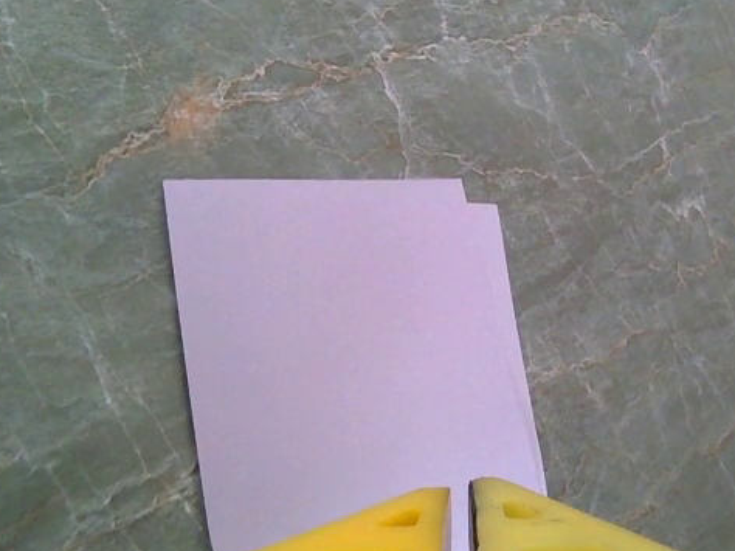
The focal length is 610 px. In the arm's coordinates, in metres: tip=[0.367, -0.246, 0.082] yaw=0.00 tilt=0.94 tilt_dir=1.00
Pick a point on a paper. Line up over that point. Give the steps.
Paper: pixel (355, 377)
Where the gripper would land: (294, 499)
Offset right in the image ≈ 0.015 m
Offset up in the image ≈ 0.030 m
Image right, in the arm's axes = (cos(yaw), sin(yaw)) = (cos(0.00), sin(0.00)) = (1.000, 0.000)
Image up, in the arm's axes = (-sin(yaw), cos(yaw)) = (0.000, 1.000)
Move = offset right × image right + offset up × image up = 0.015 × (1.000, 0.000) + 0.030 × (0.000, 1.000) = (0.015, 0.030) m
Target = tip + move = (0.367, -0.246) + (0.015, 0.030) = (0.382, -0.216) m
Distance to move = √(0.015² + 0.030²) = 0.034 m
Lined up before moving (within 0.02 m)? 0.034 ≥ 0.02, so no
